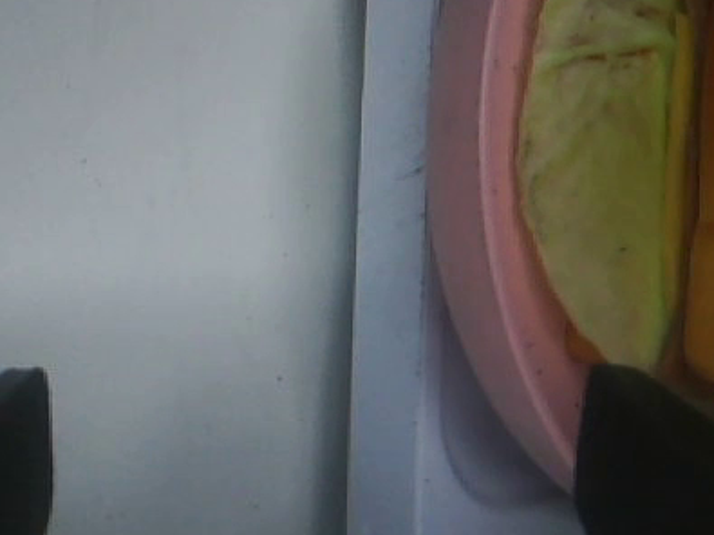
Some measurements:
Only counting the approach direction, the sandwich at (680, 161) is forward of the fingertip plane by 0.120 m.
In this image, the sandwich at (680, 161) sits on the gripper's right.
